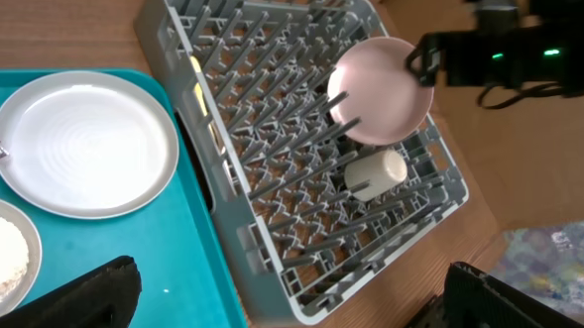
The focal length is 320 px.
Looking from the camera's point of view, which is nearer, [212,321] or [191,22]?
[212,321]

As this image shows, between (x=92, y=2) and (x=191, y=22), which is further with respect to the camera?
(x=191, y=22)

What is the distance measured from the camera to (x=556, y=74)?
31.2cm

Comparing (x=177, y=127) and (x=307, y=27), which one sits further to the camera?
(x=307, y=27)

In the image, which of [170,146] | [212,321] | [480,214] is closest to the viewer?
[212,321]

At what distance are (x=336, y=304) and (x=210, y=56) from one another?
1.305 ft

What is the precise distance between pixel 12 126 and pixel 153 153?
0.145 m

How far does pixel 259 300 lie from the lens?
393 mm

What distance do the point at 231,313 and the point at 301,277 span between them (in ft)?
0.394

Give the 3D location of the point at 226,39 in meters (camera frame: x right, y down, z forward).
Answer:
(-0.111, -0.211, 0.540)

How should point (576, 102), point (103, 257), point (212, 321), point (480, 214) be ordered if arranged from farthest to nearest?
point (480, 214)
point (576, 102)
point (212, 321)
point (103, 257)

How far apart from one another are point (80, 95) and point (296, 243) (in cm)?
34.9

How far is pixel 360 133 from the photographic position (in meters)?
0.548

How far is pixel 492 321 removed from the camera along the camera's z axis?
75mm

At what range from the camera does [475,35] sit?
377 millimetres

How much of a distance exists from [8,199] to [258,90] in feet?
1.188

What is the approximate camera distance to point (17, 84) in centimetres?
36.4

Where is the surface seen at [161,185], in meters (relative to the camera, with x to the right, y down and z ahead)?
(-0.163, 0.027, 0.401)

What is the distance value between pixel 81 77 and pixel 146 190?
163 mm

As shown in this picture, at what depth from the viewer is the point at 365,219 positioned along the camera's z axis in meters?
0.573

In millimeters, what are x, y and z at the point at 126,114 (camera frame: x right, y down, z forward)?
(-217, -65, 420)

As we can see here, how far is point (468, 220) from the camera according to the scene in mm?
811

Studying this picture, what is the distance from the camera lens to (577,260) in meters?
0.805
